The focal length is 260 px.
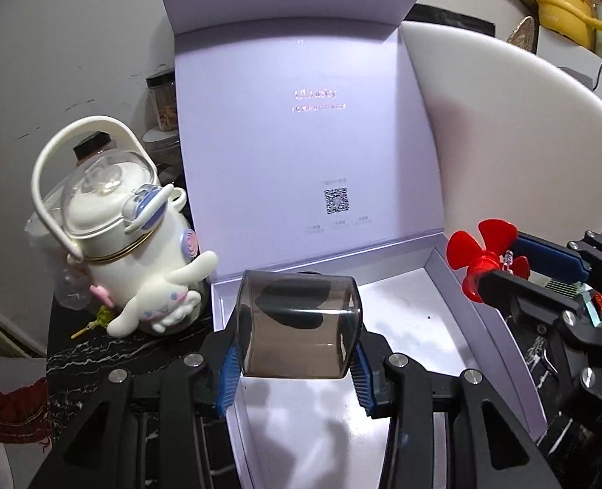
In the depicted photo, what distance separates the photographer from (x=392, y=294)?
248mm

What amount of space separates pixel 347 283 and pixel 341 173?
0.423ft

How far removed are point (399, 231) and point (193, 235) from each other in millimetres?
172

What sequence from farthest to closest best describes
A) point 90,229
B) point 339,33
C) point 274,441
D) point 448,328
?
point 448,328 → point 339,33 → point 274,441 → point 90,229

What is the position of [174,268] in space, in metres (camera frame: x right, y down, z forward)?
(-0.087, 0.017, 0.164)

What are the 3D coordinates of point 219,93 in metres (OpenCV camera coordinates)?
(-0.063, -0.119, 0.173)

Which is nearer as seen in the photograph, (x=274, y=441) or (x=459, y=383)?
(x=459, y=383)

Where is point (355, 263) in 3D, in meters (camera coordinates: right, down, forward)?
(0.048, 0.017, 0.226)

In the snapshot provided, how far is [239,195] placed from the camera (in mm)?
189

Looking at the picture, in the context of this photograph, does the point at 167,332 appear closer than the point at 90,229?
No

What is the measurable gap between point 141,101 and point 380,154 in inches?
12.98

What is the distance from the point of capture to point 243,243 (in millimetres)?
195

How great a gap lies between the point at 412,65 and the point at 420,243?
180 millimetres

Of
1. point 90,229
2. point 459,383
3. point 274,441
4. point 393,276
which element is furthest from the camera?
point 393,276

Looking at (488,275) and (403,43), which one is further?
(403,43)

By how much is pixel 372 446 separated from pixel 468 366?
11.8 centimetres

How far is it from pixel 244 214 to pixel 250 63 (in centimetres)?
12.8

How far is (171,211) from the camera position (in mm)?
171

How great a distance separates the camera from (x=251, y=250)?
19.7 centimetres

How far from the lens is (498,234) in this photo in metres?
0.111

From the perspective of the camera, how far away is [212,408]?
63 millimetres

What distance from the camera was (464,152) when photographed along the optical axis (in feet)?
0.625

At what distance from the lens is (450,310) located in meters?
0.232
